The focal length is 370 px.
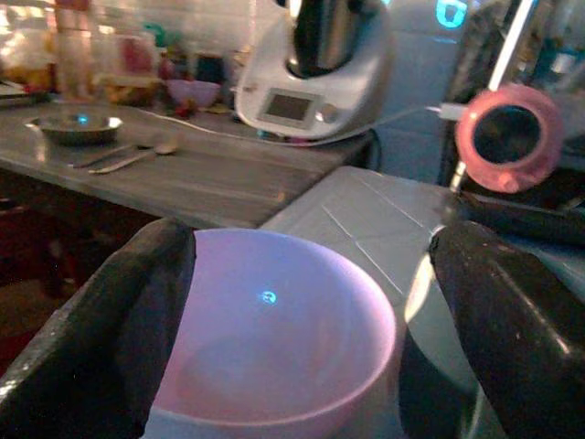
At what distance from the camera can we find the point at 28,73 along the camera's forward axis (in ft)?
3.128

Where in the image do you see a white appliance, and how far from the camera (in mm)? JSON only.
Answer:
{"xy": [310, 69], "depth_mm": 709}

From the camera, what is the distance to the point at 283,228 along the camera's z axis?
1.412 feet

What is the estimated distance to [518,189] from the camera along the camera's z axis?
51.2cm

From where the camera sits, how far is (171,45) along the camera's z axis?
1150mm

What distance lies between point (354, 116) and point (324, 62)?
0.394 feet

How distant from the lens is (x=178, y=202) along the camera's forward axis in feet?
1.560

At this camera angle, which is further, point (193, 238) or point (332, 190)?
point (332, 190)

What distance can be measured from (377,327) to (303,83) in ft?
2.060

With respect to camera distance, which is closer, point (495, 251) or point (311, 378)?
point (495, 251)

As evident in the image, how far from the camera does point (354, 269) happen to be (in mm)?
203

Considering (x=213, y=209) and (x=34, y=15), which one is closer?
(x=213, y=209)

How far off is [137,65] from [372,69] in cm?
67.8

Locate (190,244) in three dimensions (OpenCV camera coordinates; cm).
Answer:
(-2.6, 0.8, 9.5)

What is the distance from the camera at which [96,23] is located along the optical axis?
93.3 centimetres

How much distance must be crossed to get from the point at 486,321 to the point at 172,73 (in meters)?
1.179

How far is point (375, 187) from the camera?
0.609m

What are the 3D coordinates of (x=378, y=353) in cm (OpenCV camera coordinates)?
(3.8, 6.1, 16.4)
